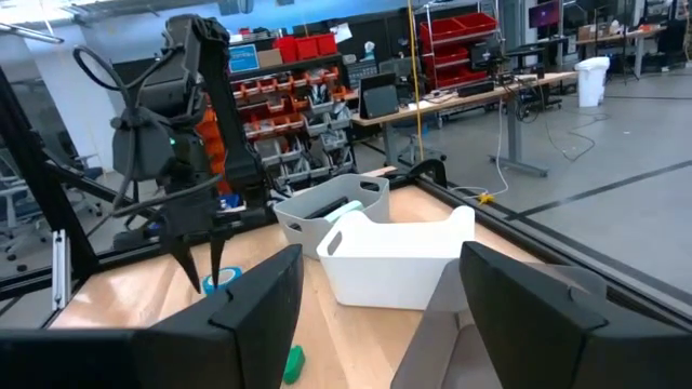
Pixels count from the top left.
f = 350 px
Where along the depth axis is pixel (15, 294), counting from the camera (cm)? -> 69
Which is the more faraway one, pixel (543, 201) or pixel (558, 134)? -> pixel (558, 134)
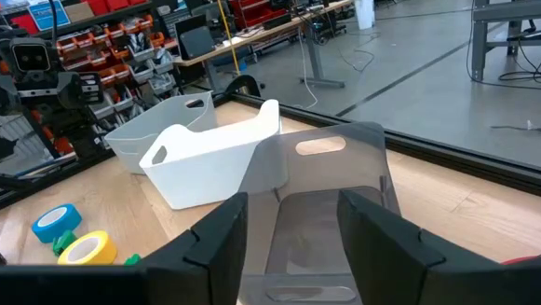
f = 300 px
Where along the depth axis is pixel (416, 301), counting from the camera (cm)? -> 6
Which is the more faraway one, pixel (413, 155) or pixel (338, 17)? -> pixel (338, 17)
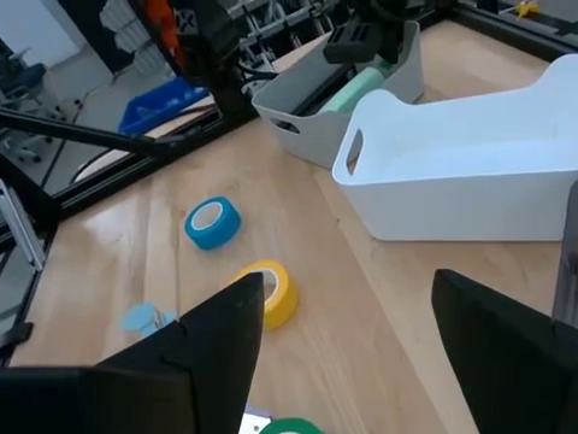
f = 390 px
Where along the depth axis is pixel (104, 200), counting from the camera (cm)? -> 67
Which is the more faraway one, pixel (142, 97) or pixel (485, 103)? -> pixel (142, 97)
